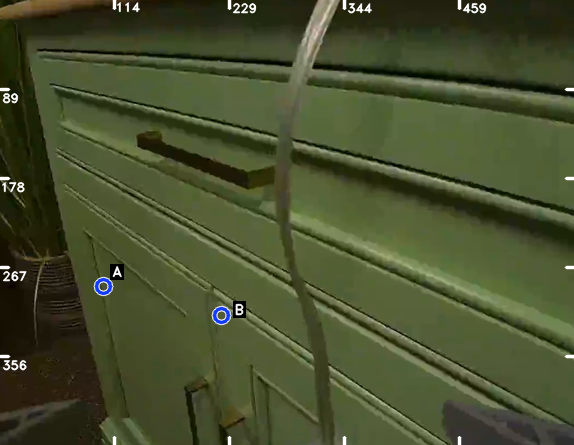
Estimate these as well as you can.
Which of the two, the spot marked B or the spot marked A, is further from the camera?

the spot marked A

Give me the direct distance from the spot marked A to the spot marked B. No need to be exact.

359 mm

